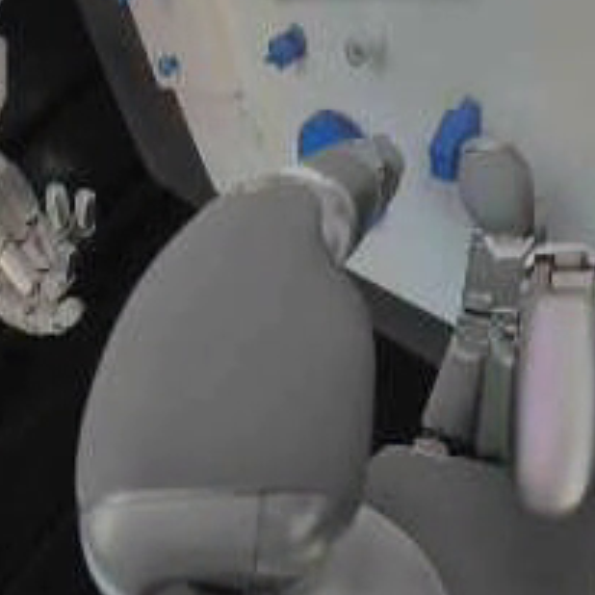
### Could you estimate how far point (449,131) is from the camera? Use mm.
It's roughly 126 mm from the lens.

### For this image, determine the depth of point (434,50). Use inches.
Looks like 5.1 in.

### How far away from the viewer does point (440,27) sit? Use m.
It's roughly 0.122 m from the lens.

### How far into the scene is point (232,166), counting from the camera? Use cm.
I'd say 37.1 cm.

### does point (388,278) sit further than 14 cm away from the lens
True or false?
True

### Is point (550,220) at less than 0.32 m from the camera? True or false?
True

